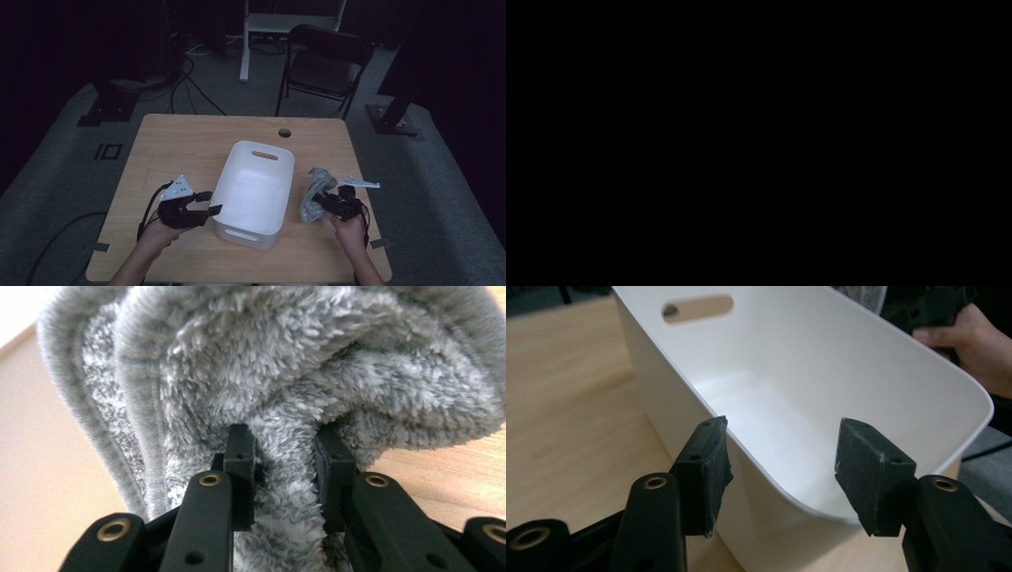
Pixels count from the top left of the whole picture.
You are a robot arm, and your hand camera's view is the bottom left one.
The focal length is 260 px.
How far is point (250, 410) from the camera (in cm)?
8.9
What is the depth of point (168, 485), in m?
0.109
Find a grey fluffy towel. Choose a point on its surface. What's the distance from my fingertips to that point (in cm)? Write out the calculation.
Where the fingertips would meet: pixel (273, 443), depth ≈ 11.2 cm
Grey fluffy towel: pixel (286, 362), depth ≈ 7.7 cm
Ahead = object depth - fingertip depth = 7.7 - 11.2 = -3.5 cm
Right of the fingertips ≈ 0.1 cm
Down from the fingertips ≈ -2.6 cm
Straight-line distance = √(ahead² + right² + down²) = √((-3.5)² + 0.1² + (-2.6)²) = 4.4 cm
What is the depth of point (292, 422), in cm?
8.6
